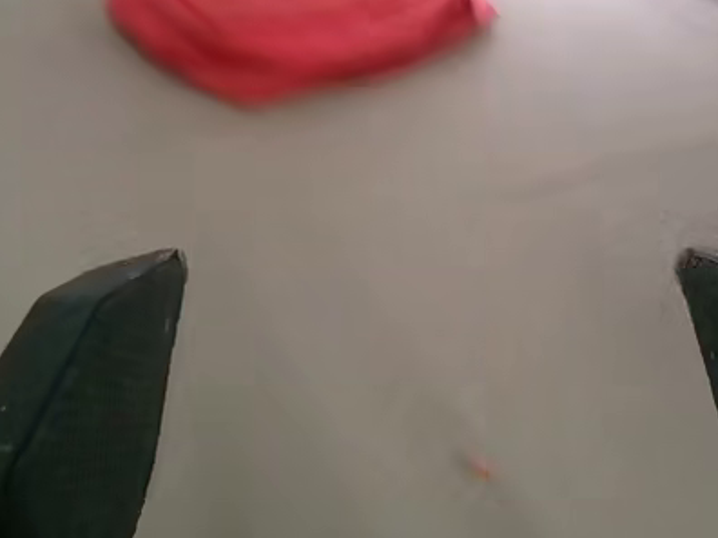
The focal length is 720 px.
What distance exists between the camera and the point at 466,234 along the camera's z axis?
0.32 m

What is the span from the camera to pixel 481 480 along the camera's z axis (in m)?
0.23

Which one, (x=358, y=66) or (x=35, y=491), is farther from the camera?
(x=358, y=66)

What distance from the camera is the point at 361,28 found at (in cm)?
44.4

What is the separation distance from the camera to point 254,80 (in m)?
0.42

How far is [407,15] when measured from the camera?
0.46 metres

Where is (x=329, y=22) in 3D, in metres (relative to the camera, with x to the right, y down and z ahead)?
(-0.019, -0.156, 0.445)

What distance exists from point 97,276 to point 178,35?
0.39 m

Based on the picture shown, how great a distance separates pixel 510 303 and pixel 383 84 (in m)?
0.21

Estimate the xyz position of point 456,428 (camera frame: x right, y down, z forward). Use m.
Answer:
(0.033, 0.053, 0.241)

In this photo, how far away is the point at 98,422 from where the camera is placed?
7.2cm

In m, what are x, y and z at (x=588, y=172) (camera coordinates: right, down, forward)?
(0.116, -0.049, 0.360)

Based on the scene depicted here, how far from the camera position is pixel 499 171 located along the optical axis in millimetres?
364

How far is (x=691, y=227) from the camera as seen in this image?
12.74 inches

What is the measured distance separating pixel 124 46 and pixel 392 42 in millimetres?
202

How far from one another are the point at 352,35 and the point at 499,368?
25.7 centimetres

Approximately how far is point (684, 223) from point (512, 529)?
0.18 m

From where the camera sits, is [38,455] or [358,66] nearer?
[38,455]

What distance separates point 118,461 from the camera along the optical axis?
3.02 inches

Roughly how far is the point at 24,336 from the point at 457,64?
0.43 meters

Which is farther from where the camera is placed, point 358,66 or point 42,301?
point 358,66
